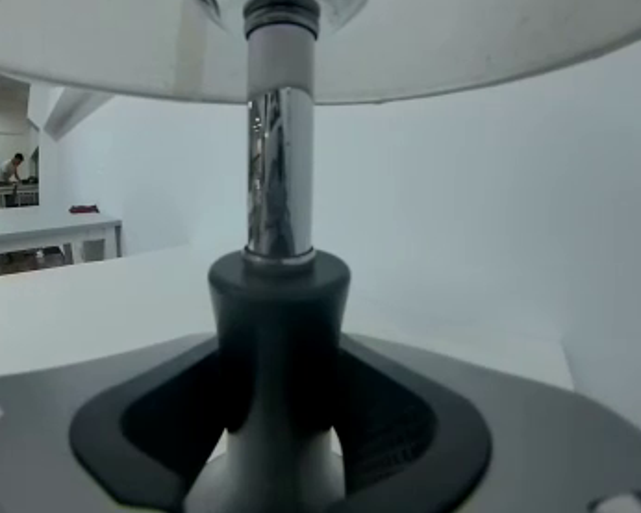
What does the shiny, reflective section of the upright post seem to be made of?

It seems to be made of polished metal.

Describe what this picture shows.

A close view of an upright post with a shiny section and a dark collar beneath a wide pale shade, with white surfaces around it and a table and a person in the background at left.

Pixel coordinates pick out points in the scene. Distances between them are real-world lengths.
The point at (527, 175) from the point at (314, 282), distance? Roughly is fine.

Around 320 millimetres, point to point.

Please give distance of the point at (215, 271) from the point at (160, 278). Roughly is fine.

482 millimetres

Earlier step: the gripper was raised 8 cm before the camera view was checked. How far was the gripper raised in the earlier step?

8 cm

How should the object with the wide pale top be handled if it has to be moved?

Gently, keeping it upright

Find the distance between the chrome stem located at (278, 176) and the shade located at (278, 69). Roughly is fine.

approx 31 millimetres

